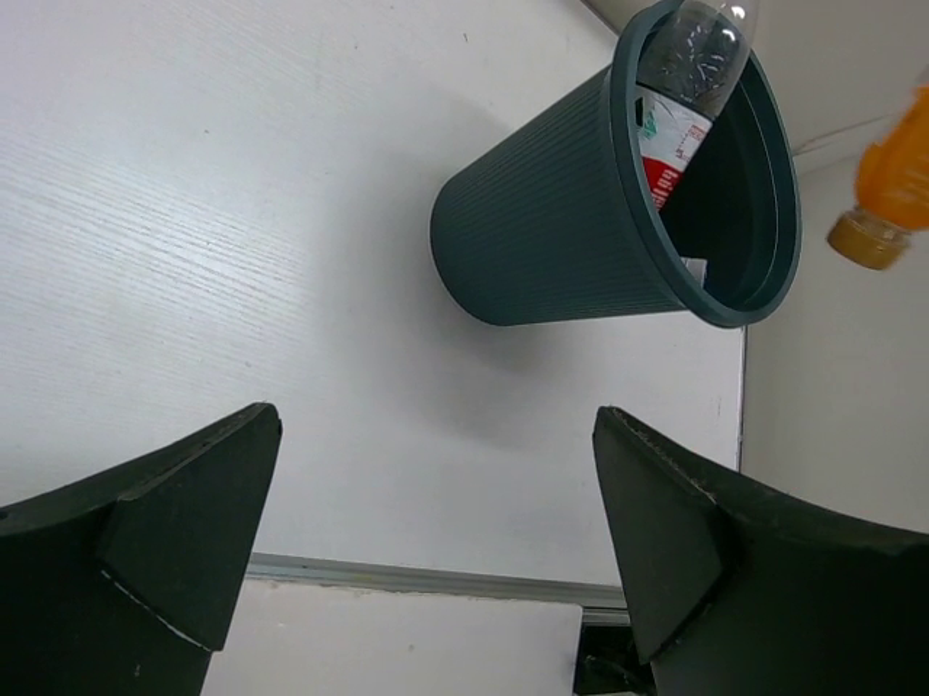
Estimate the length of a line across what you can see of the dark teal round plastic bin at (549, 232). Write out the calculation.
Actual size ≈ 26.4 cm
Edges: (522, 324), (774, 101)
Apparent size = √((774 − 522)² + (324 − 101)²) = 337 px
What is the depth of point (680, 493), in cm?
9.2
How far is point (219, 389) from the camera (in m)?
0.41
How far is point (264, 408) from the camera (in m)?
0.14
